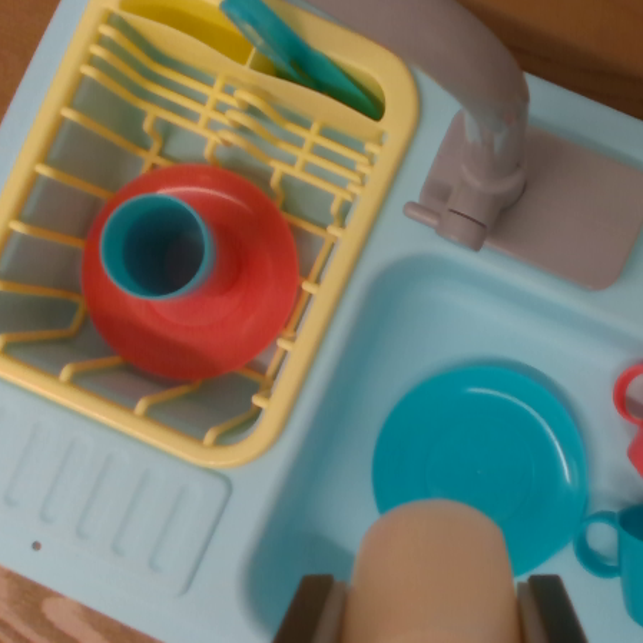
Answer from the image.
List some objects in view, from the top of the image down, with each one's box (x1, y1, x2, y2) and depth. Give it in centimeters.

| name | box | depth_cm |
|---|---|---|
| red toy plate | [82, 165, 299, 379] | 40.4 |
| blue toy cup | [100, 193, 216, 301] | 37.7 |
| blue toy plate | [372, 365, 587, 574] | 40.2 |

